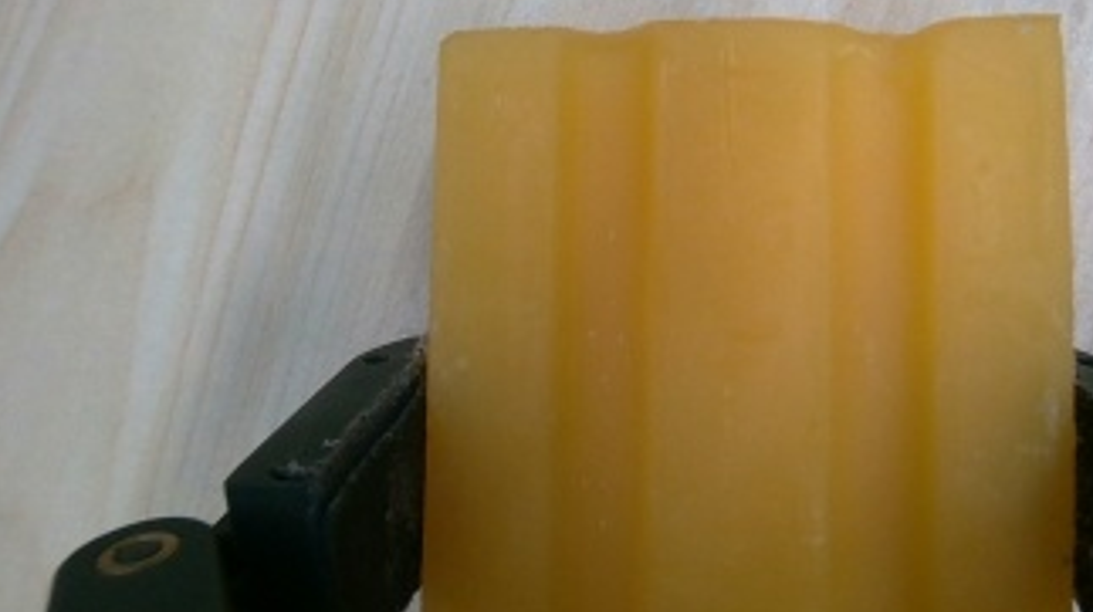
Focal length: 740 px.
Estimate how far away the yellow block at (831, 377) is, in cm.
7.7
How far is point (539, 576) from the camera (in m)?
0.075
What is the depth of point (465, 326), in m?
0.077
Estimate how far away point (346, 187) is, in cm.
11.8
